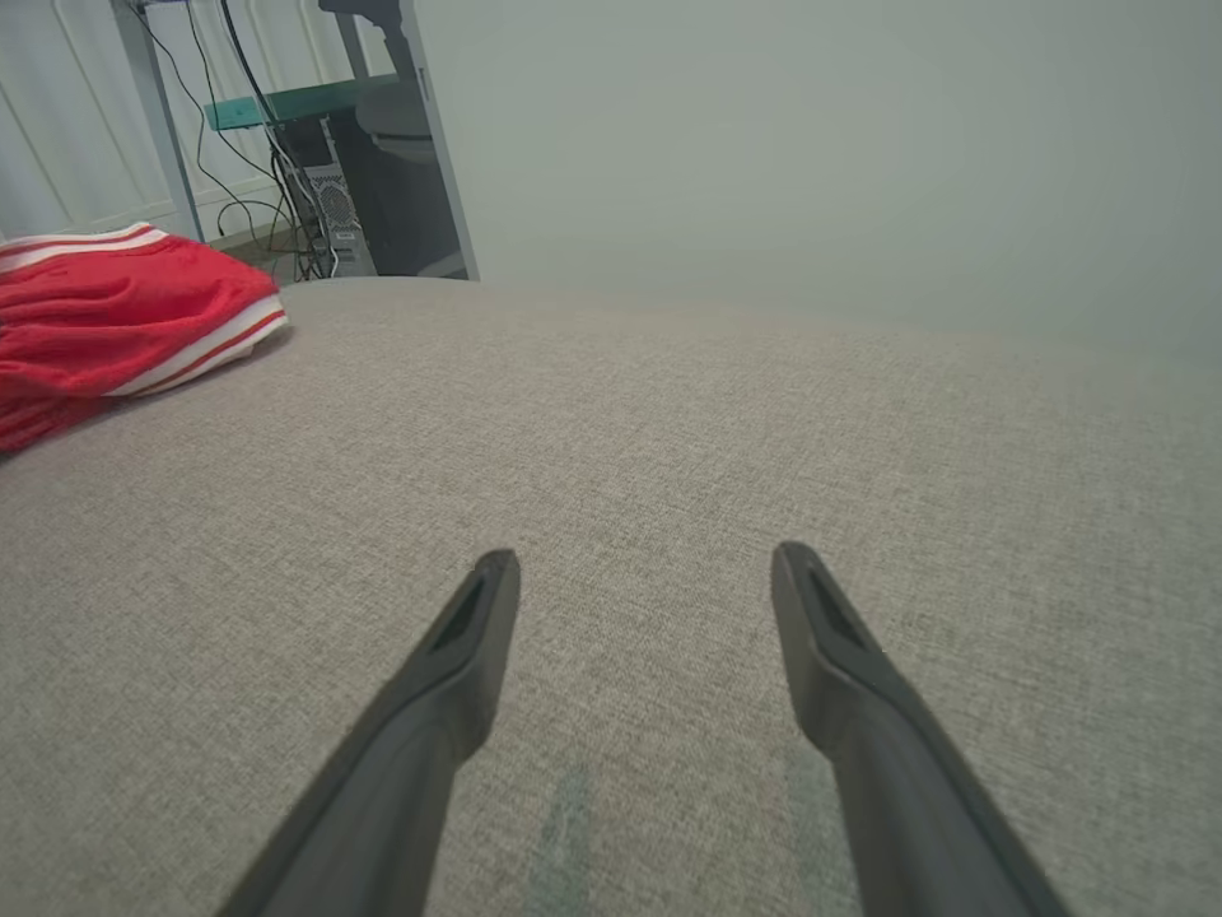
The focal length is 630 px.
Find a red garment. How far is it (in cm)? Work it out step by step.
Pixel: (108, 313)
Endpoints: (10, 242), (83, 419)
Size in pixels = sqrt((83 - 10)**2 + (419 - 242)**2) = 191 px
Physical size ~ 8.8 cm
Depth = focal length * physical size / size in pixels = 630 * 8.8 / 191 = 29.0 cm
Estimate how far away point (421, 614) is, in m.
0.17
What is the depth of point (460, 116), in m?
0.77
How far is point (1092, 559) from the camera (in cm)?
15.9
